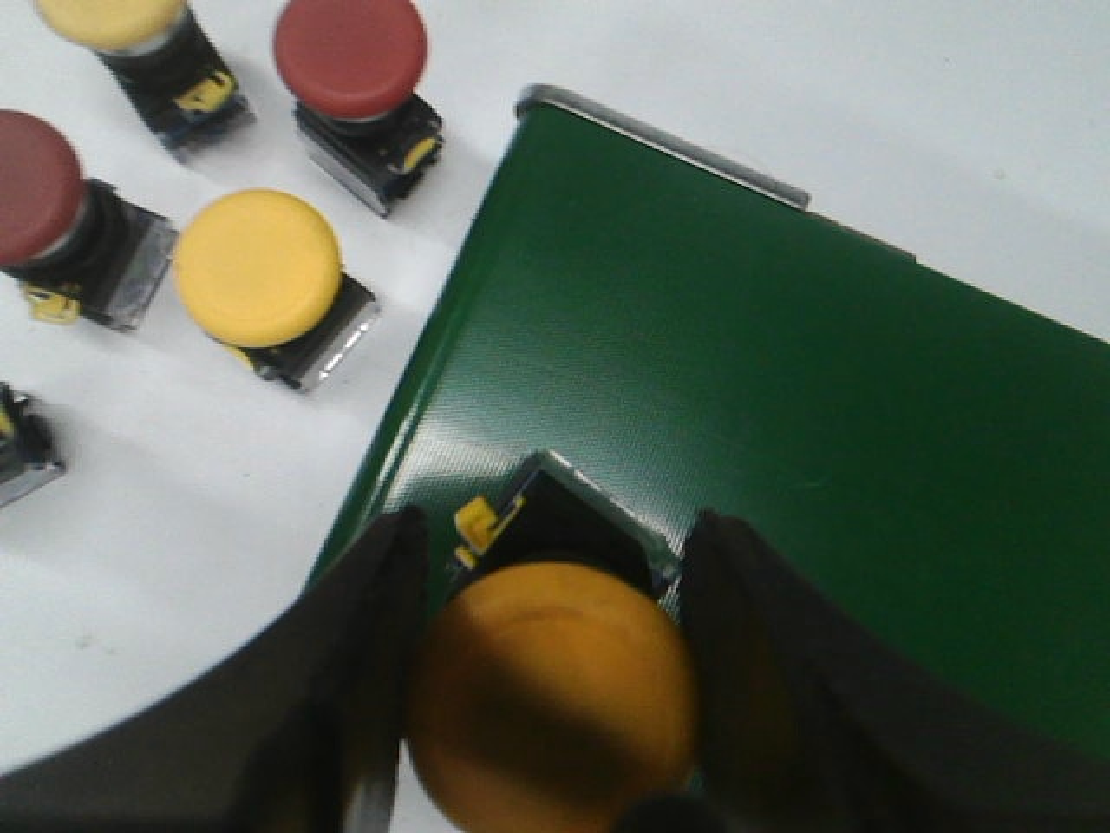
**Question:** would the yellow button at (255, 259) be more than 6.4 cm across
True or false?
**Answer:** False.

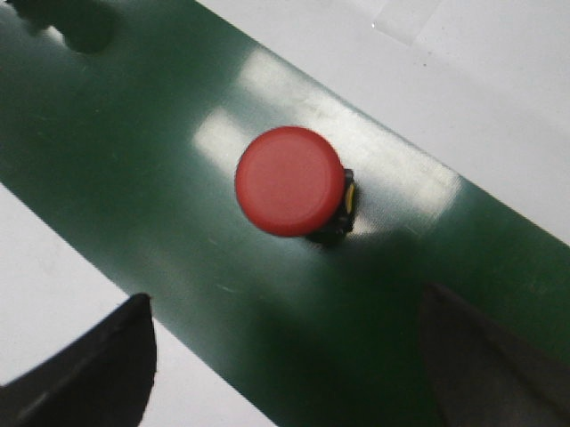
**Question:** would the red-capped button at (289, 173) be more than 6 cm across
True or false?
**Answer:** False.

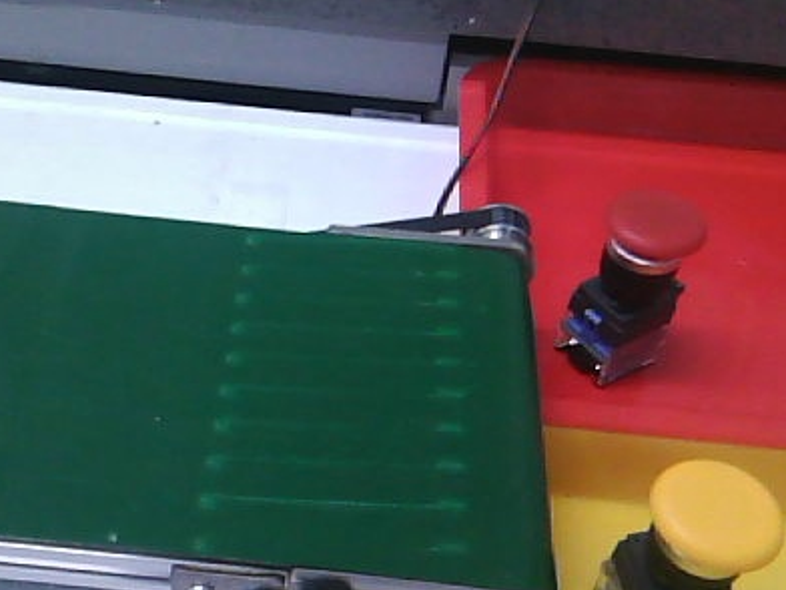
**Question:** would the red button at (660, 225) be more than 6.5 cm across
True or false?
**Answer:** False.

